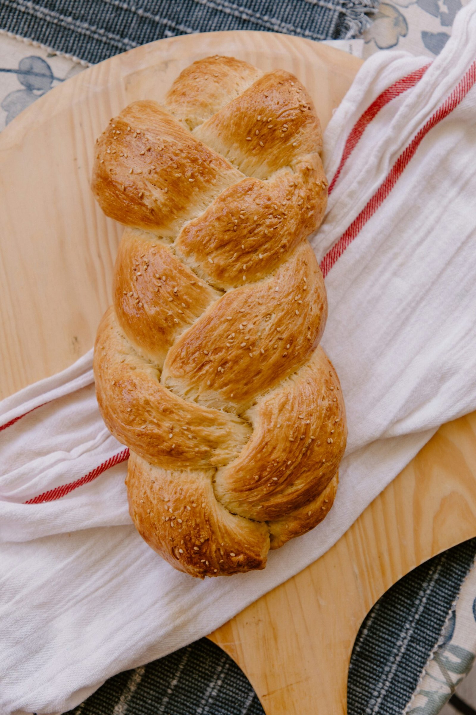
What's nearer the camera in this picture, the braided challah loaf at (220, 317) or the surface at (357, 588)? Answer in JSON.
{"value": "braided challah loaf at (220, 317)"}
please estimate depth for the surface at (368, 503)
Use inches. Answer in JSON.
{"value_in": 21.2}
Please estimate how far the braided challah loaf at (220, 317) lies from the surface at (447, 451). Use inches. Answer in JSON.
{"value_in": 8.0}
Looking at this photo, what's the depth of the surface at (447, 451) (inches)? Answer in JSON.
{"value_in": 21.4}
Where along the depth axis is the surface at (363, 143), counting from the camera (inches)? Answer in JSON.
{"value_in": 21.5}
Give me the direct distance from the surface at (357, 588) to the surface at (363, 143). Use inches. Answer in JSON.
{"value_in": 12.4}
